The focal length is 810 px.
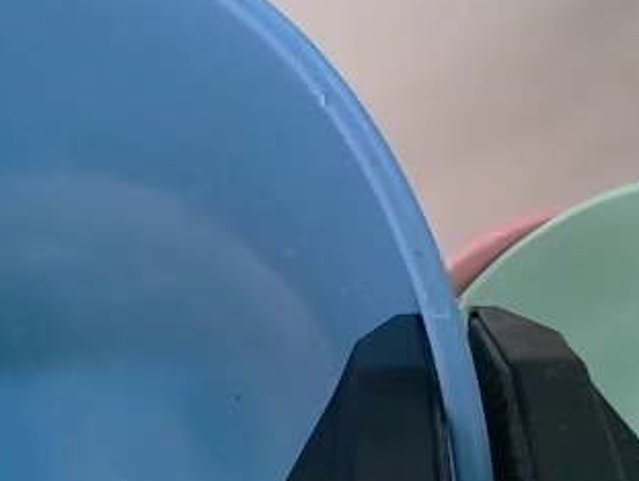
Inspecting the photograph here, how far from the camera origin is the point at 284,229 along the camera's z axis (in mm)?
114

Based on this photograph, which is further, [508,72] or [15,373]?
[508,72]

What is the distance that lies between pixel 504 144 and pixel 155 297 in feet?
0.692

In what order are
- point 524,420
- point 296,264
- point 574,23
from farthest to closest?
point 574,23
point 296,264
point 524,420

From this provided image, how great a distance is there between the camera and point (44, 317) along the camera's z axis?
139 millimetres

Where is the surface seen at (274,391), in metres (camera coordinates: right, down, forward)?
(-0.007, 0.023, 0.122)

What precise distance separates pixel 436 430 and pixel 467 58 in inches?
11.88

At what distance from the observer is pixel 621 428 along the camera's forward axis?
67 mm

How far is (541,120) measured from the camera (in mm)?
308

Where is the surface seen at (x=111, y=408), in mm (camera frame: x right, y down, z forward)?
(-34, 28, 134)

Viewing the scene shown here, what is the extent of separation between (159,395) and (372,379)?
6.8 cm

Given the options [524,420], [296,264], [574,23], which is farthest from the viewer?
[574,23]

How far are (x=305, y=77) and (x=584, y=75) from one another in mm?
255

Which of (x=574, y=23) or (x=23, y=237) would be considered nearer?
(x=23, y=237)

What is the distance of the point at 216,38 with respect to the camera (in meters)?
0.092

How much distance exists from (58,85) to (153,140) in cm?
1.5

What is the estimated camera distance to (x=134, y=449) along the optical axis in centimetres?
13.2

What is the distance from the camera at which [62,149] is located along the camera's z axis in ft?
0.419

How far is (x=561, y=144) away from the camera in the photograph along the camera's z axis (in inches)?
11.64

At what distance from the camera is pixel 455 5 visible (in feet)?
1.218

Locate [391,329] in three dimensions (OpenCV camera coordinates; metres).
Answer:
(0.007, 0.009, 0.078)

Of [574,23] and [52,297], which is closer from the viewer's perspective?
[52,297]
